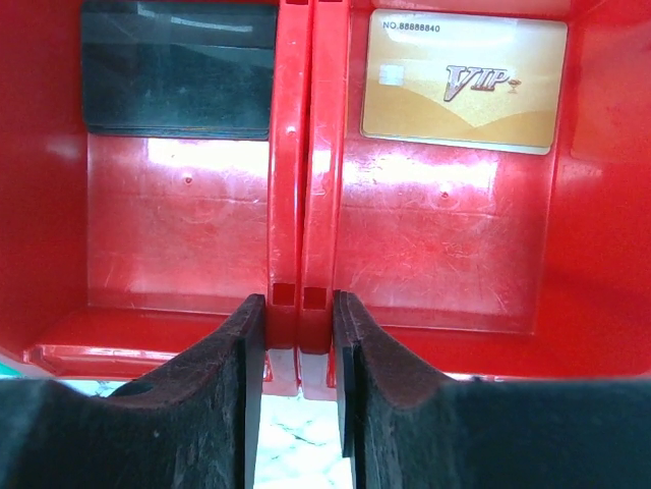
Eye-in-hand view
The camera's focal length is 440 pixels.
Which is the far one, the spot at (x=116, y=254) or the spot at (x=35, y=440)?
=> spot at (x=116, y=254)
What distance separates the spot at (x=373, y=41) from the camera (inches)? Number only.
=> 7.5
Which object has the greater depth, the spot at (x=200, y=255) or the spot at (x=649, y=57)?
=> spot at (x=200, y=255)
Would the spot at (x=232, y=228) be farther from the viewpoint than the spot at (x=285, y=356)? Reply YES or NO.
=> YES.
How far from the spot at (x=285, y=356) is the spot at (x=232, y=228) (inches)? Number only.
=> 3.4
